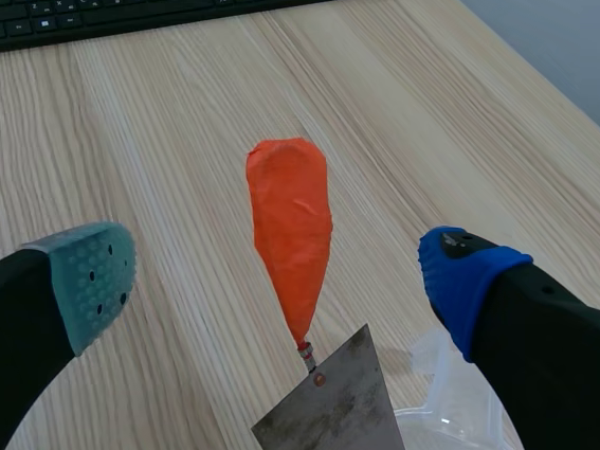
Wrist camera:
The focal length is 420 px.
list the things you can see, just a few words scraper, keyboard, clear plastic container, wooden desk, gripper fingers
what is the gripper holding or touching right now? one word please nothing
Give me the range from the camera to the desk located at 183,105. Maybe 33 centimeters.
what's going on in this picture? a scraper with an orange-wrapped handle lies on a light wood surface between two gripper fingers, with a keyboard and a clear plastic item partly in view.
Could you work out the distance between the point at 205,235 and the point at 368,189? Around 12 centimeters, point to point.
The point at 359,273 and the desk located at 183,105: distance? About 19 centimeters.
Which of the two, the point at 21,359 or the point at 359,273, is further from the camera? The point at 359,273 sits farther back.
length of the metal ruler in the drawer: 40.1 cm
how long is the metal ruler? the metal ruler is 40.1 cm long.
